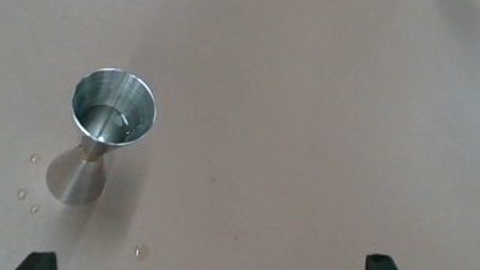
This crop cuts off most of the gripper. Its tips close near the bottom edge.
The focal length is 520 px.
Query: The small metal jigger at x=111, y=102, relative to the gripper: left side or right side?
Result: Left
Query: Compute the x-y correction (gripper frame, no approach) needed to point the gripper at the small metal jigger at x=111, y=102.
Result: Left by 7.1 cm, then up by 2.8 cm
